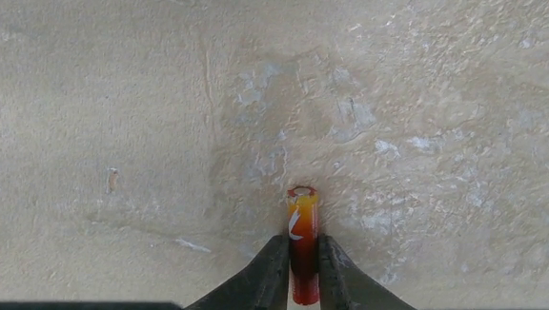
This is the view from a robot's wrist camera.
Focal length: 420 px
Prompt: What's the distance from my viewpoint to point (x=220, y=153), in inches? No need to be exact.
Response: Depth: 6 in.

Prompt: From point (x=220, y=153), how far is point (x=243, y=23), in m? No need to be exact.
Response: About 0.04 m, straight-line.

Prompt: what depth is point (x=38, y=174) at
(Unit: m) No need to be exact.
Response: Depth: 0.15 m.

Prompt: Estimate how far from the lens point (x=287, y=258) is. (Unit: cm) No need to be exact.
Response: That's 13 cm.

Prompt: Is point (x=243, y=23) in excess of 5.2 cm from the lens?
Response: yes

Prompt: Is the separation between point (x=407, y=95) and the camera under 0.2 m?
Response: yes

